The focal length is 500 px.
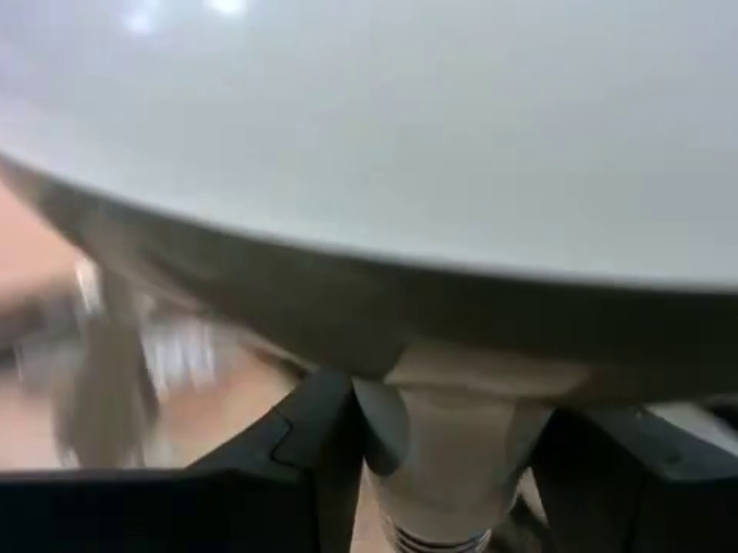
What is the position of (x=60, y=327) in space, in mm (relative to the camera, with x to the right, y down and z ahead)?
(-318, 54, 530)

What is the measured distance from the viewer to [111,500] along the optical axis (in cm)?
3.6

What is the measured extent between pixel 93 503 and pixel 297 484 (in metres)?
0.023

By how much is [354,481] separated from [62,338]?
541mm

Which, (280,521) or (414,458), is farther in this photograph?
(414,458)

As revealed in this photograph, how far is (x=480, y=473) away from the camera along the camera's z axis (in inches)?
3.31

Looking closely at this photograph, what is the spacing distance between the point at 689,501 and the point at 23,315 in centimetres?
59.2

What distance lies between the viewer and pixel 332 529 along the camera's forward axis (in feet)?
0.221

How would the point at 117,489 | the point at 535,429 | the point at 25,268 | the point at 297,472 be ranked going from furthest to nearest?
the point at 25,268, the point at 535,429, the point at 297,472, the point at 117,489

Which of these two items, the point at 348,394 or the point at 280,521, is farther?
the point at 348,394

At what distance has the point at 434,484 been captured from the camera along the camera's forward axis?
87mm

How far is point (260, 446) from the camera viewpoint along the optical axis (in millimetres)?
64

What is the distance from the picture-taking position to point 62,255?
0.560m

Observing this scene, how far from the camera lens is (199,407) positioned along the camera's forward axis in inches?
20.46

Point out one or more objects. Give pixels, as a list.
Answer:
- small white frosted lightbulb (409, 139)

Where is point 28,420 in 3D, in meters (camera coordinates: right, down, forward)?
(-0.304, 0.129, 0.458)

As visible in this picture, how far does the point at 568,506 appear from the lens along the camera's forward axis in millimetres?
75

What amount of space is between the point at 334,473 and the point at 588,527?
0.121ft
